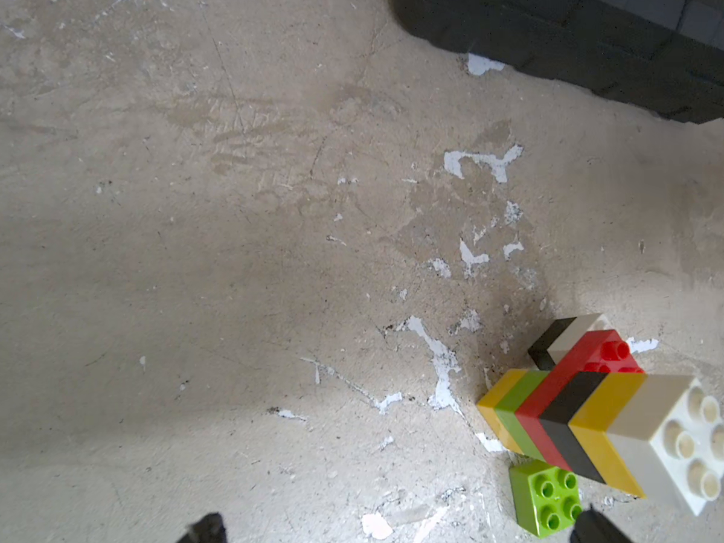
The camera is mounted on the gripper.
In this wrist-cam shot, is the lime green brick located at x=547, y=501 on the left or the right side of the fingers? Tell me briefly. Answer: In this image, the lime green brick located at x=547, y=501 sits on the gripper's right.
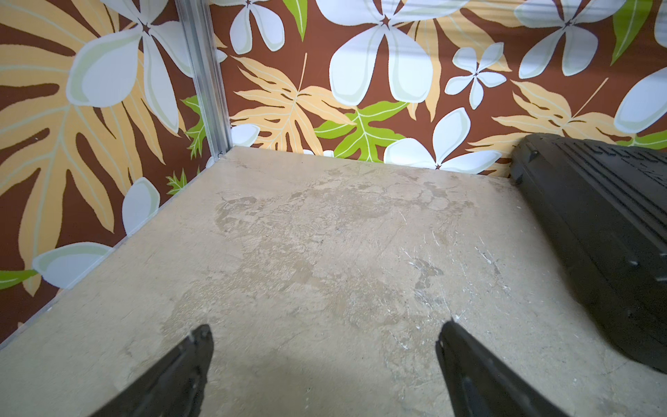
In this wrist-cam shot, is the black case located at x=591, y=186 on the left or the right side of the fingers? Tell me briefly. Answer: In this image, the black case located at x=591, y=186 sits on the gripper's right.
